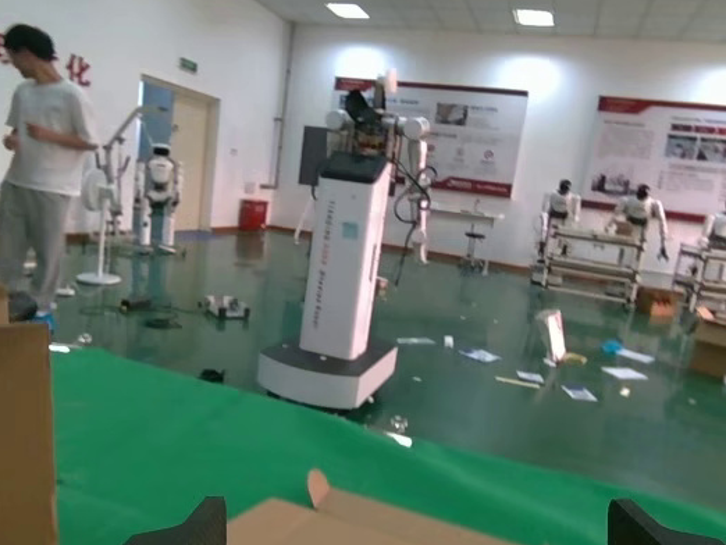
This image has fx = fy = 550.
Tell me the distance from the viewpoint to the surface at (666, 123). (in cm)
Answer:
675.9cm
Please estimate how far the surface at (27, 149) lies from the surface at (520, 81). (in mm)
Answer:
6155mm
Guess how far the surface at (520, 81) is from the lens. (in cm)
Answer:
730.4cm
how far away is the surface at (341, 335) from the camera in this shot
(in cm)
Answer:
258.1cm
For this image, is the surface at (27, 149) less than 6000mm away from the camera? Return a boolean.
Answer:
true
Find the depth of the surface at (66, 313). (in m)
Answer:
3.554m
